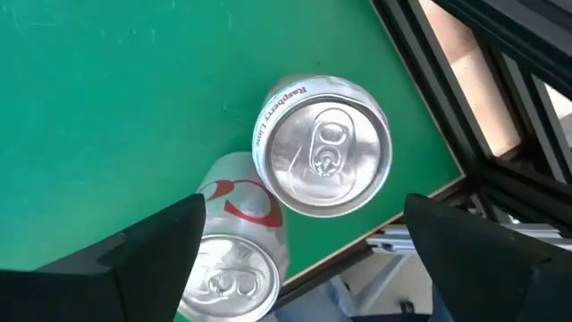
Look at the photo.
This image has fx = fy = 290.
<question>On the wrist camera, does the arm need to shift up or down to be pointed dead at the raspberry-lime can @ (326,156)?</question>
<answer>Up.</answer>
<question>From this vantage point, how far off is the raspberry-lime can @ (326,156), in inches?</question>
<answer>~5.2 inches.</answer>
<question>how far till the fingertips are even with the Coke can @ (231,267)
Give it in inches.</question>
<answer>~0.7 inches.</answer>
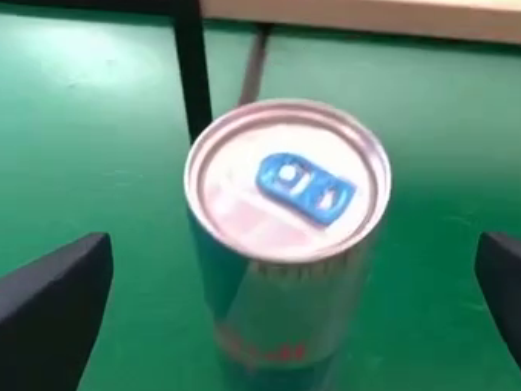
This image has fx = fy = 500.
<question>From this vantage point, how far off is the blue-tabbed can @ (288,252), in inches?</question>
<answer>~4.5 inches.</answer>
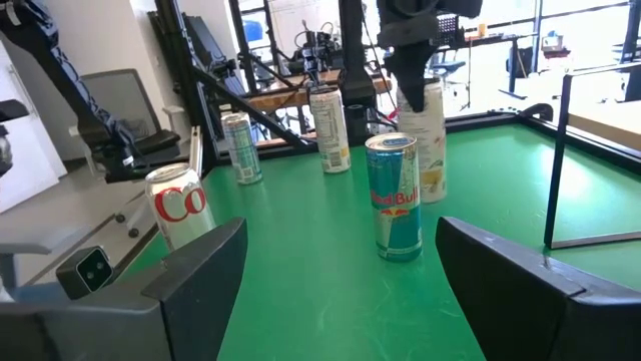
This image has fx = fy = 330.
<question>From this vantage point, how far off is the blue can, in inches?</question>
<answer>~13.0 inches.</answer>
